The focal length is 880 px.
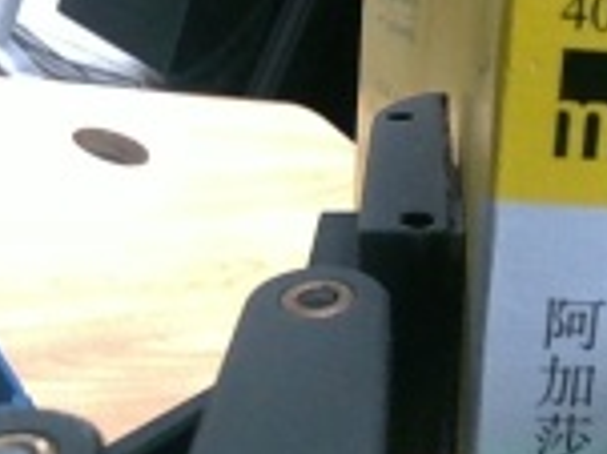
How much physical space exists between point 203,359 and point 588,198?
37.5cm

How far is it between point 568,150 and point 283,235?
505 millimetres

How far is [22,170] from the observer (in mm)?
520

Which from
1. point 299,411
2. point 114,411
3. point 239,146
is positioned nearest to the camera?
point 299,411

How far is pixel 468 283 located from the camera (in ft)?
0.267

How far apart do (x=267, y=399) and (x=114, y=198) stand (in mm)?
479

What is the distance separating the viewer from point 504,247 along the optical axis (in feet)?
0.239

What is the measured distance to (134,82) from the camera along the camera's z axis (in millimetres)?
2165

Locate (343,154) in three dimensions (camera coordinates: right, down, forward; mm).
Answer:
(36, -61, 738)

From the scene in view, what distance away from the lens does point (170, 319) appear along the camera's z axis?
451 mm

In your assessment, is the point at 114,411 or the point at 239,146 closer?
the point at 114,411

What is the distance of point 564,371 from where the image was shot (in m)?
0.075

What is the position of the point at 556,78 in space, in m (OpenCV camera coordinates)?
(0.021, -0.012, 0.068)

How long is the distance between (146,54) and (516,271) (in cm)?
210.4

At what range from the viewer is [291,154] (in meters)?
0.694

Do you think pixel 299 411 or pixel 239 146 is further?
pixel 239 146

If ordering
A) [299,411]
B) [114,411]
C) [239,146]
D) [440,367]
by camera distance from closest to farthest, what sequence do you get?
[299,411]
[440,367]
[114,411]
[239,146]

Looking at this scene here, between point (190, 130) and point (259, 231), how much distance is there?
0.131 meters

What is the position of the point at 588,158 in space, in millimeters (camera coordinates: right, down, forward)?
(24, -6, 70)

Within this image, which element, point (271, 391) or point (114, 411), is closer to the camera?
point (271, 391)

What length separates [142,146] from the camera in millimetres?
606

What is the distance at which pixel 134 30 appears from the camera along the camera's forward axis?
212.7cm
